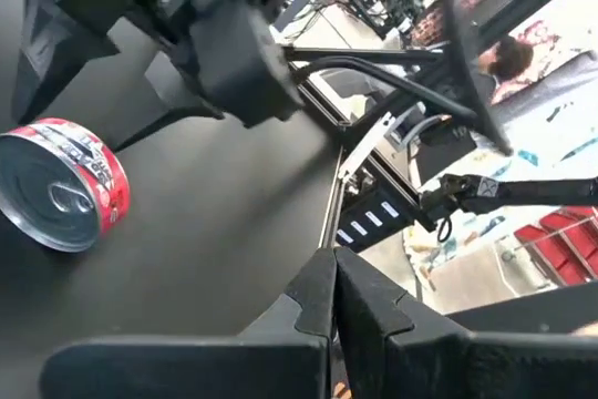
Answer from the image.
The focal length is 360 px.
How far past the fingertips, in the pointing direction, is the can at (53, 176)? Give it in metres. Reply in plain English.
Moving straight along its axis, the tool tip reaches the level of the can at (53, 176) after 0.128 m.

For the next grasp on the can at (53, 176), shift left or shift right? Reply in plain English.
The lateral correction needed for the can at (53, 176) is to the left.

